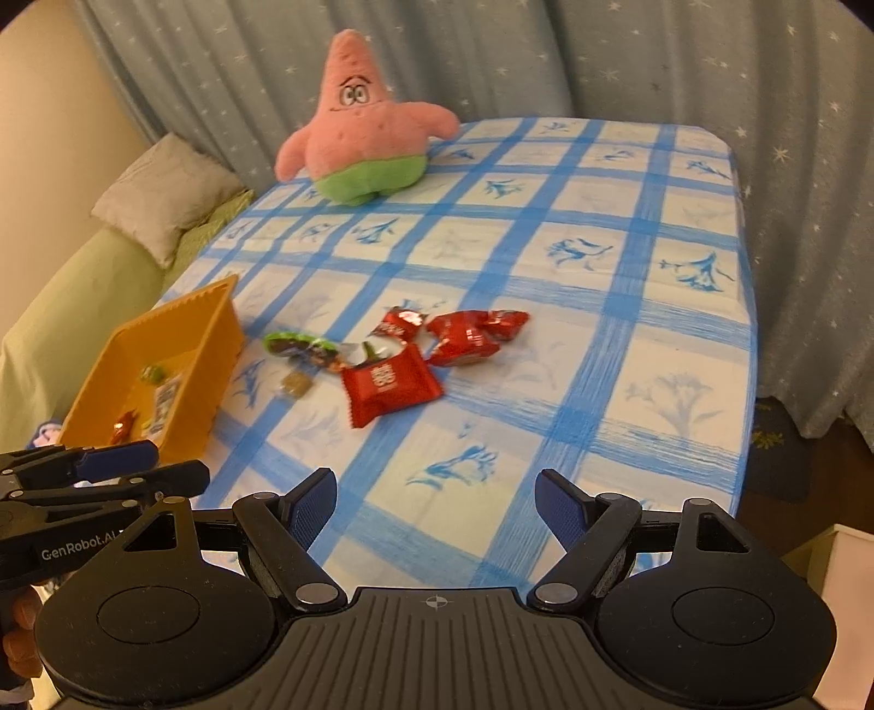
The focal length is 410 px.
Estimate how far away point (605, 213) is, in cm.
36.5
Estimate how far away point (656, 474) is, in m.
0.209
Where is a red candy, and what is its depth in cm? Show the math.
Location: (396, 383)
Edge pixels: (349, 399), (428, 368)
Size in pixels = sqrt((428 - 349)**2 + (399 - 368)**2) = 85 px
Real size ~ 6.1 cm
Distance = focal length * real size / size in pixels = 410 * 6.1 / 85 = 29.4 cm
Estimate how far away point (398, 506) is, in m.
0.251
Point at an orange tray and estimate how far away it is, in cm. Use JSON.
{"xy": [156, 338], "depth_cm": 44.5}
